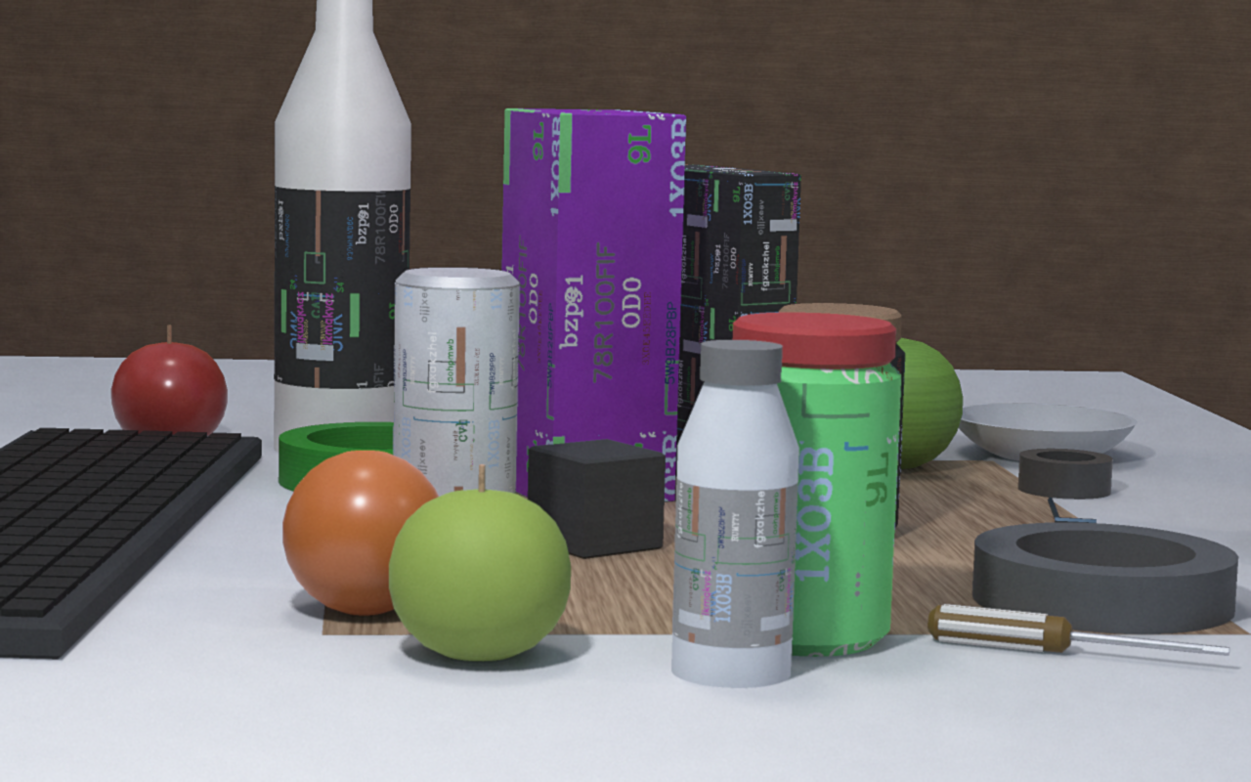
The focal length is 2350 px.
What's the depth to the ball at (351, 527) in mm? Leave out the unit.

921

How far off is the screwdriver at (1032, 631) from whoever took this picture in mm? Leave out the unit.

918

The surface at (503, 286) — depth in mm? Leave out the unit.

990

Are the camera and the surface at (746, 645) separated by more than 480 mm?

Yes

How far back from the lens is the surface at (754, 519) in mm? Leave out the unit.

852

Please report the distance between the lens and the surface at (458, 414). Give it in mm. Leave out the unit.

987

